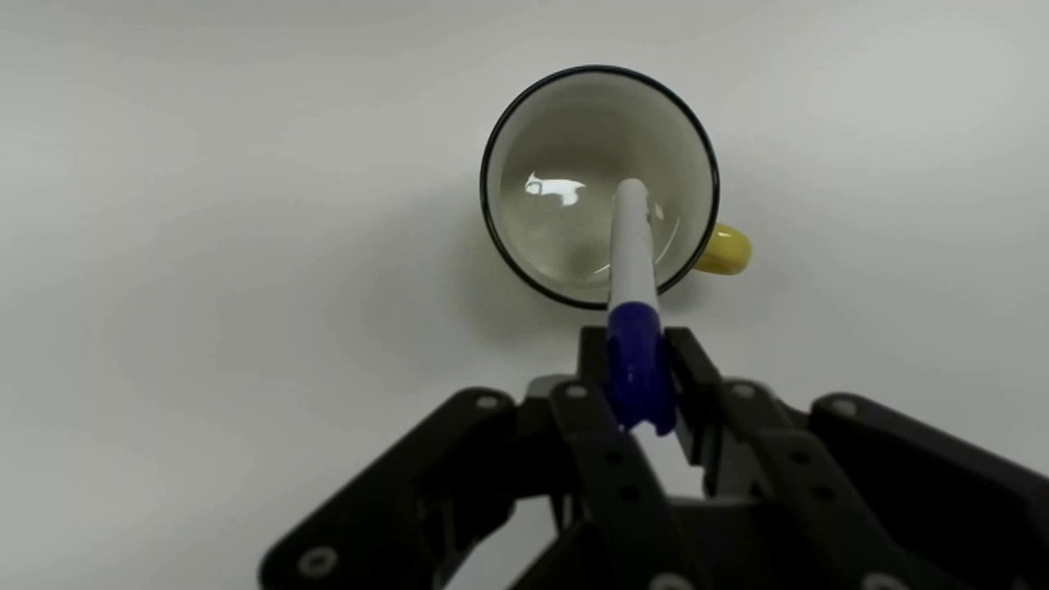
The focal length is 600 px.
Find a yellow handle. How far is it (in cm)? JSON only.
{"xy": [726, 252], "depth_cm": 26.3}
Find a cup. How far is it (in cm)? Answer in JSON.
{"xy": [595, 128], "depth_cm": 28.6}
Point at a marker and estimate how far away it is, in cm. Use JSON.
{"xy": [639, 369], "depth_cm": 15.4}
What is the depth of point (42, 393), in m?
0.302
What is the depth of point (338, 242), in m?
0.313
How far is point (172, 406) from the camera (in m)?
0.307
